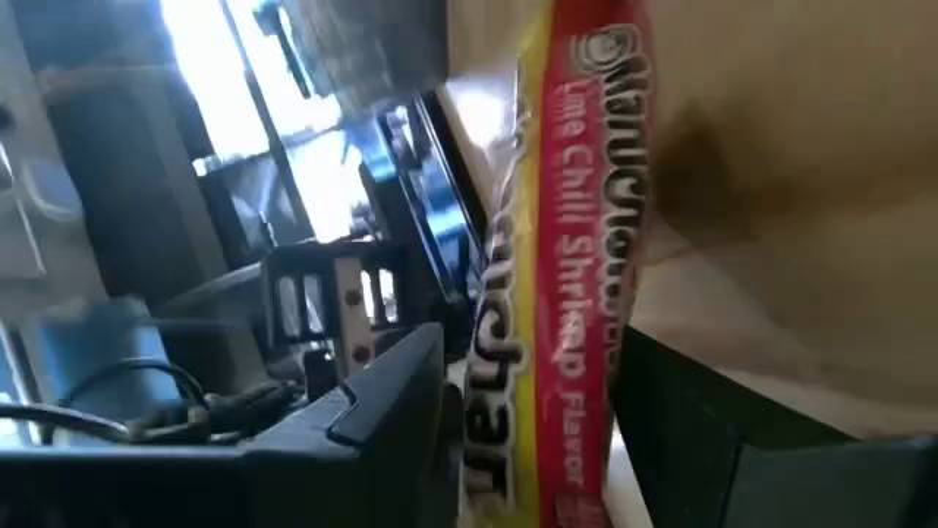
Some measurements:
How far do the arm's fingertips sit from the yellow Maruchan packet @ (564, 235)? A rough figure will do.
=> 4 centimetres.
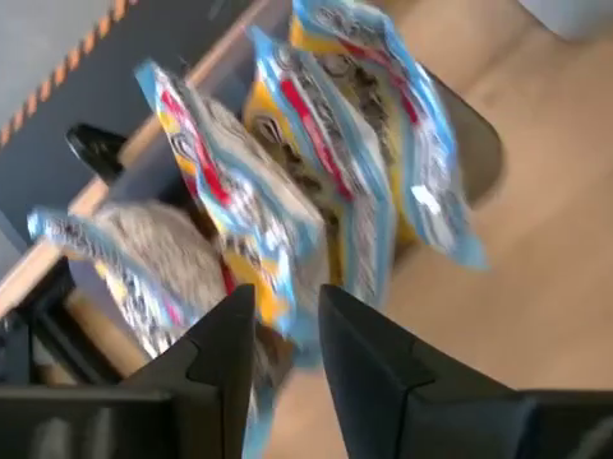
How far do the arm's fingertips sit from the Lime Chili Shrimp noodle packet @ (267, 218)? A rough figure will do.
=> 4 centimetres.
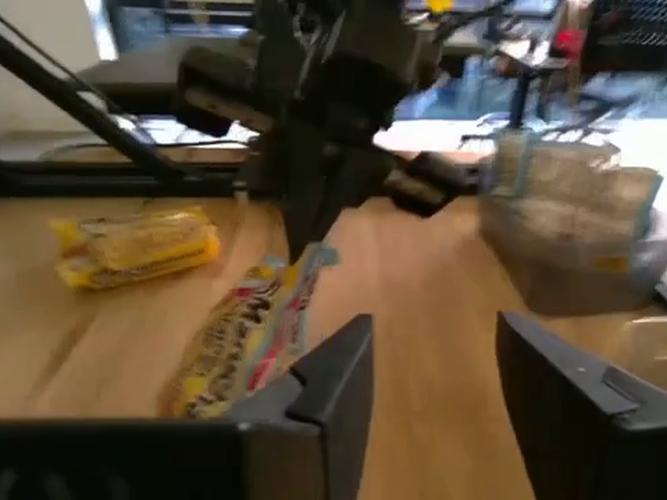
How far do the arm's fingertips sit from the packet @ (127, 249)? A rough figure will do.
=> 39 centimetres.
